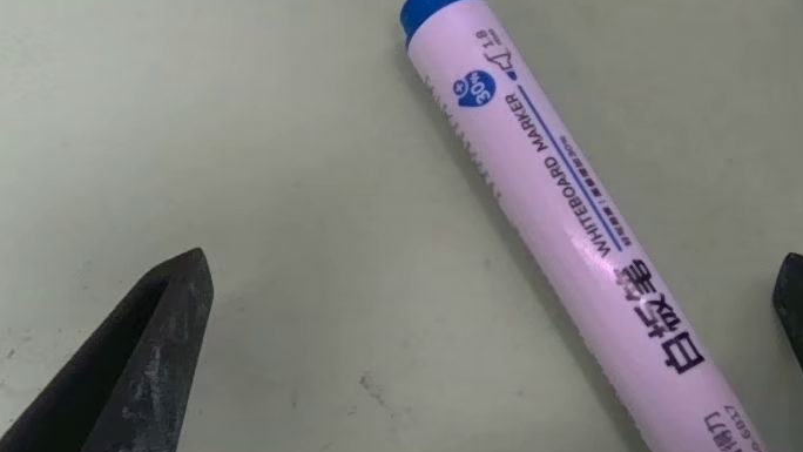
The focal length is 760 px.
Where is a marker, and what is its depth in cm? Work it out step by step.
Pixel: (596, 275)
Endpoints: (612, 386), (694, 334)
Span in pixels = √((694 − 612)² + (386 − 334)²) = 97 px
True span ≈ 1.5 cm
Depth = focal length × true span / span in pixels = 760 × 1.5 / 97 = 11.8 cm
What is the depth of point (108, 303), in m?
0.144
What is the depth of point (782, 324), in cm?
12.6
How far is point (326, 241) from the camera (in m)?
0.141
